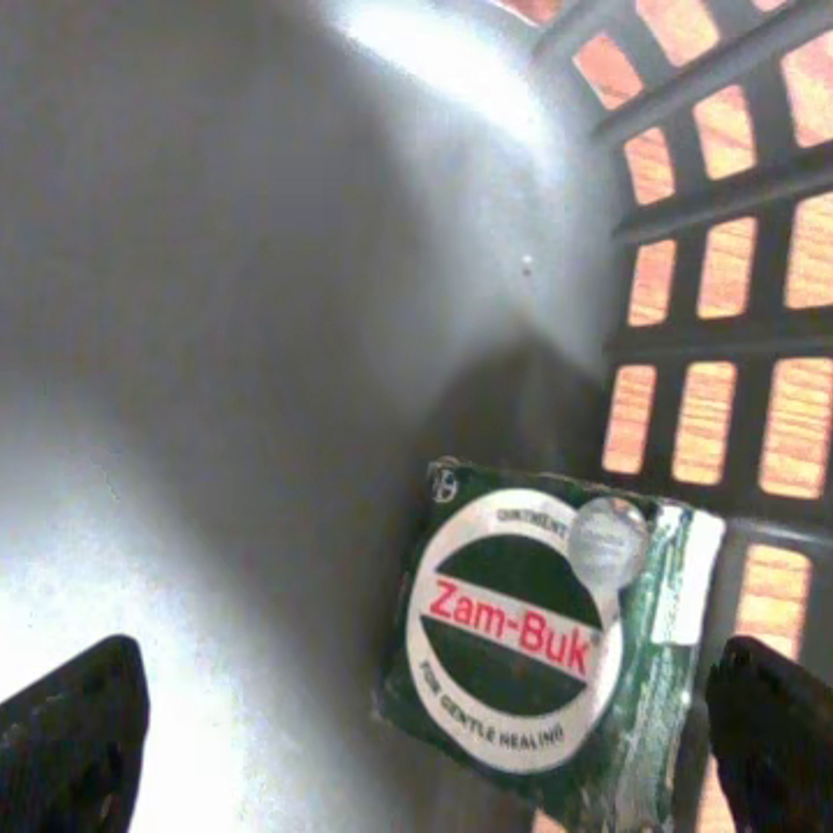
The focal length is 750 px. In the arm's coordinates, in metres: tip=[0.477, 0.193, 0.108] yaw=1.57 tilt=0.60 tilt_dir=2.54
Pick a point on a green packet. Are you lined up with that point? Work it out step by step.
Green packet: at (537, 679)
Going straight down, the gripper lands at: (280, 569)
Error right in the picture ≈ 0.042 m
Error up in the picture ≈ -0.017 m
Picture right, in the arm's axes = (cos(yaw), sin(yaw)) = (cos(1.57), sin(1.57)) = (0.001, 1.000)
Picture up, in the arm's axes = (-sin(yaw), cos(yaw)) = (-1.000, 0.001)
Move = error right × picture right + error up × picture up = 0.042 × (0.001, 1.000) + (-0.017) × (-1.000, 0.001) = (0.017, 0.042) m
New position = tip + move = (0.477, 0.193) + (0.017, 0.042) = (0.494, 0.235) m
Length of the move = √(0.017² + 0.042²) = 0.045 m
Lined up (within 0.02 m)? 0.045 ≥ 0.02, so no
